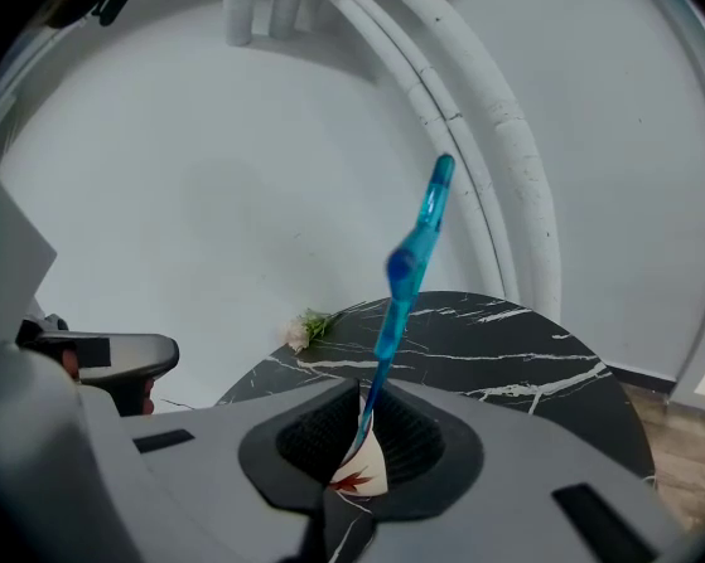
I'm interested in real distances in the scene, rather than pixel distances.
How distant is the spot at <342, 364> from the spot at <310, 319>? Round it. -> 0.22 metres.
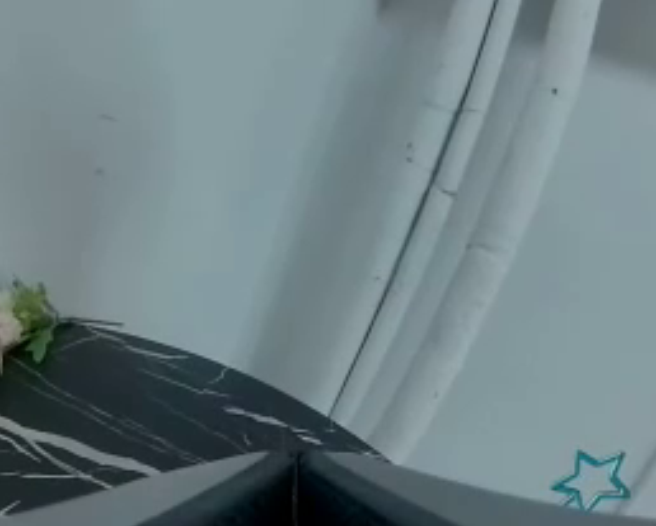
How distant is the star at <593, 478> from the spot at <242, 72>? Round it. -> 1.23 metres.
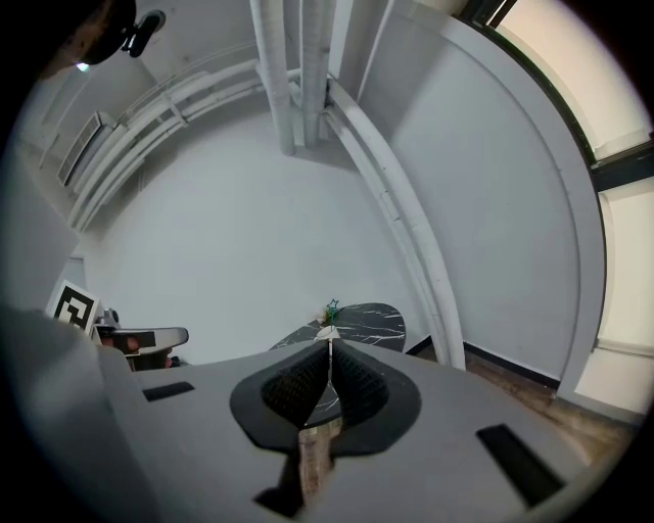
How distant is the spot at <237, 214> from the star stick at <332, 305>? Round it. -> 1.03 metres.
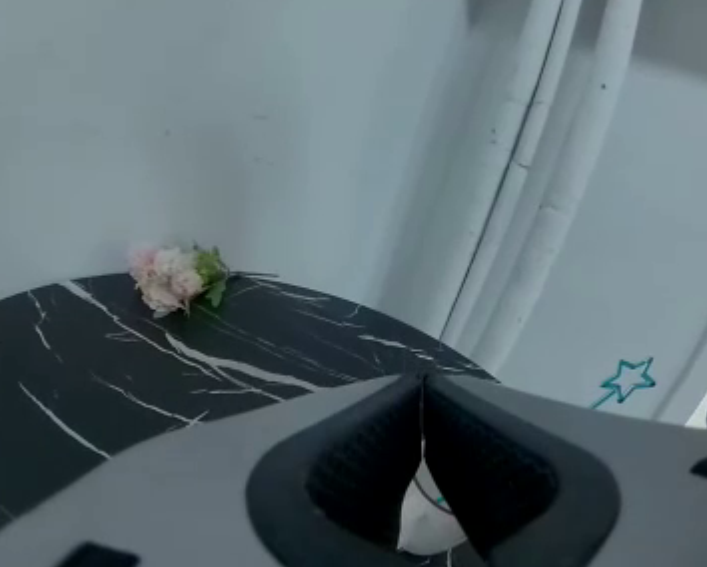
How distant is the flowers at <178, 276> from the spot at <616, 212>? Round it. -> 1.06 metres.
